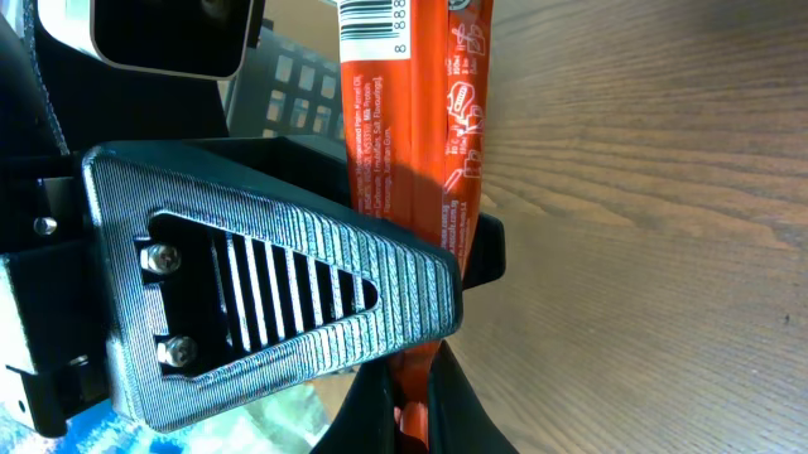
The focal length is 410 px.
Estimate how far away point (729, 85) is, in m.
0.252
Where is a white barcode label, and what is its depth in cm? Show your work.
Location: (380, 20)
Opposite edges: (340, 30), (409, 30)
Apparent size = 409 − 340 = 69 px
True size ≈ 1.3 cm
Depth = focal length × true size ÷ apparent size = 410 × 1.3 ÷ 69 = 7.7 cm
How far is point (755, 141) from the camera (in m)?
0.234
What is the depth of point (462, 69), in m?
0.077
